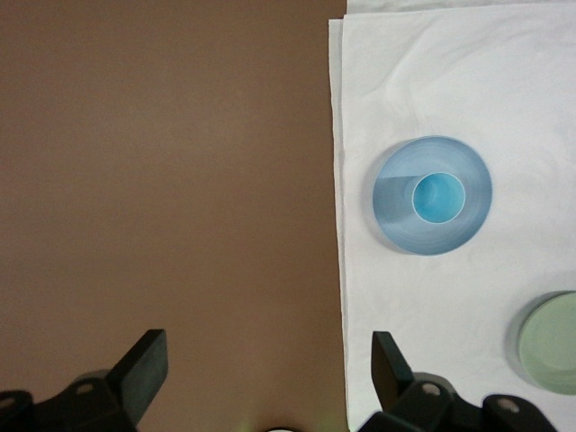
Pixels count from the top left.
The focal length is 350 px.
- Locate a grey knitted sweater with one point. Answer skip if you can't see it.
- skip
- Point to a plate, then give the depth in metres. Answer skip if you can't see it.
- <395, 217>, 0.592 m
